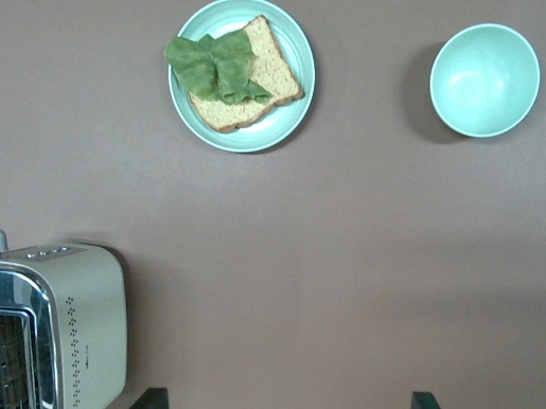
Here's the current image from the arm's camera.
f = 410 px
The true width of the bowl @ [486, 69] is 131 mm.
